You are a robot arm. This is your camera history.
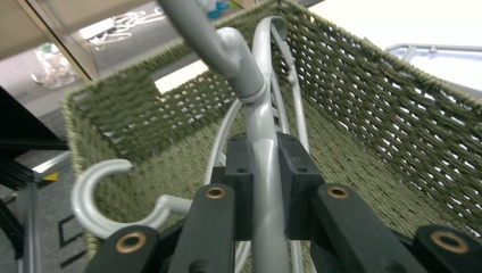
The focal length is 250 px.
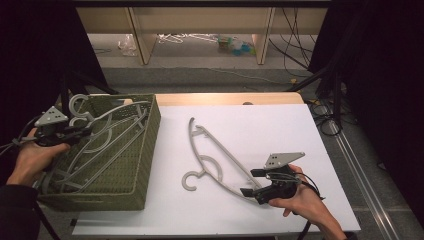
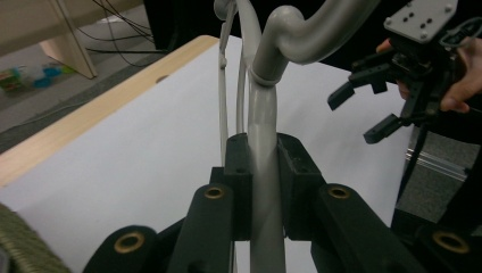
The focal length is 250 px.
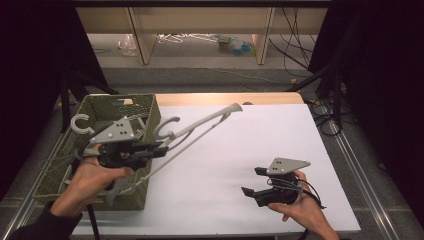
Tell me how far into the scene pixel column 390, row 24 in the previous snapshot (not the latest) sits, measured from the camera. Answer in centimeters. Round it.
28 cm.
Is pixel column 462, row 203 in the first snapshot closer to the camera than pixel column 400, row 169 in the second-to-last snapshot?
Yes.
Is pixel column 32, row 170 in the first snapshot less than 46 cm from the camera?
No.
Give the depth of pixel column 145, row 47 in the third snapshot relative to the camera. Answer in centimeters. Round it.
186 cm.
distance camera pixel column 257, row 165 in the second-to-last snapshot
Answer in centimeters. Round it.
9 cm.
